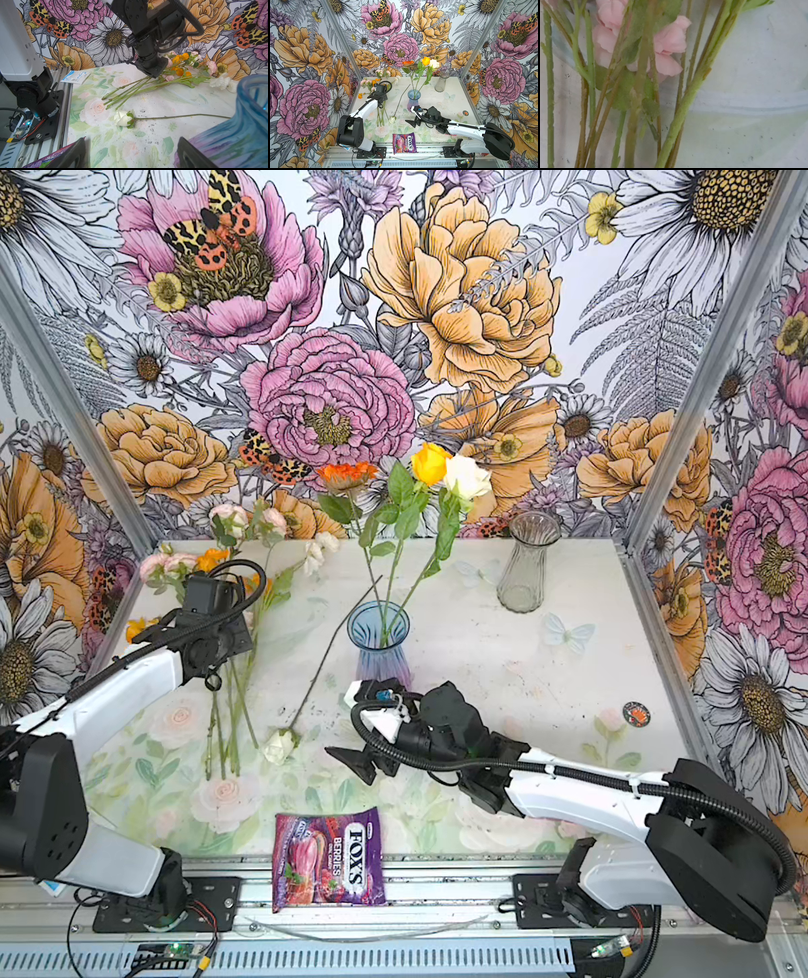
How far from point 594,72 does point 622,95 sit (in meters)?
0.02

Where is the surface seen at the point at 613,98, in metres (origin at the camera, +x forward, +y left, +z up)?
(0.116, 0.042, -0.009)

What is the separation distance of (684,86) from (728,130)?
0.165 feet

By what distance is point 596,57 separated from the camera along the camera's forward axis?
0.377 feet

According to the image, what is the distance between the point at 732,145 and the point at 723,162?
15mm

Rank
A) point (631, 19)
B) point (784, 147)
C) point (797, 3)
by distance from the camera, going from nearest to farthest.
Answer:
point (631, 19)
point (784, 147)
point (797, 3)

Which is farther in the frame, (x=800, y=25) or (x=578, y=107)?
(x=800, y=25)

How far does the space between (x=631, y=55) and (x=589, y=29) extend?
36mm

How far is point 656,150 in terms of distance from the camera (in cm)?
14.9

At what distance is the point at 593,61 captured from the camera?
4.42 inches

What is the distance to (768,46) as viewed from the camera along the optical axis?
0.18 metres

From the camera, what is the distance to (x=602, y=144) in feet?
0.45

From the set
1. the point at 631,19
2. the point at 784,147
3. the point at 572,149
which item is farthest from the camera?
the point at 784,147

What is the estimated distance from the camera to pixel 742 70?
6.94 inches

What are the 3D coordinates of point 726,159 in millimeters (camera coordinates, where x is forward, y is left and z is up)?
(163, -41, -58)

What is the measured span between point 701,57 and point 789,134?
3.87 inches

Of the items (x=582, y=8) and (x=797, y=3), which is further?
(x=797, y=3)

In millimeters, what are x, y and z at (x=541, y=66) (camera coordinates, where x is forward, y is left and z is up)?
(133, 114, 14)

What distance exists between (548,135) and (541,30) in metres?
0.09

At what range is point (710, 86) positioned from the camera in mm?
167

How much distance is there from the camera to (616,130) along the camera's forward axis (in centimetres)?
14.2

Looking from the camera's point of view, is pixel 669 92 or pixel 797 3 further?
pixel 797 3

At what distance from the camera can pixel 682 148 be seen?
0.15 metres
